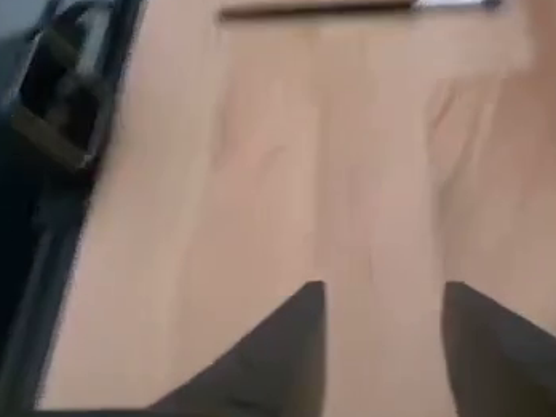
distance between pixel (x=393, y=16) and pixel (x=222, y=8) (inches): 3.6
closer to camera (pixel (x=507, y=315) vs pixel (x=112, y=240)): pixel (x=507, y=315)
pixel (x=393, y=16) range from camera (inches): 9.3
pixel (x=373, y=400) vs pixel (x=222, y=8) closest: pixel (x=373, y=400)
pixel (x=345, y=325) camera distance (inches): 6.9
pixel (x=373, y=400) to pixel (x=112, y=240) dist (inches): 5.0
